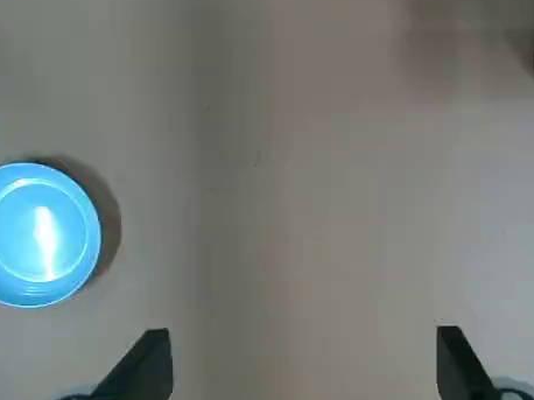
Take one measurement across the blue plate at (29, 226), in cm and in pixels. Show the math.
Real size ≈ 20.0 cm
Opposite edges: (29, 163), (29, 307)
Size in pixels = 307 - 163 = 144 px
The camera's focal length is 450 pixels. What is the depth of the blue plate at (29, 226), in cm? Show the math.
Depth = focal length × real size / size in pixels = 450 × 20.0 / 144 = 62.5 cm
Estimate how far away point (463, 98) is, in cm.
63.4
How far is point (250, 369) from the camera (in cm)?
65.2
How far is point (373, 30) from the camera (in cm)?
62.6
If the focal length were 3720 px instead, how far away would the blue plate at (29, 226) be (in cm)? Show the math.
Depth = focal length × real size / size in pixels = 3720 × 20.0 / 144 = 516.7 cm
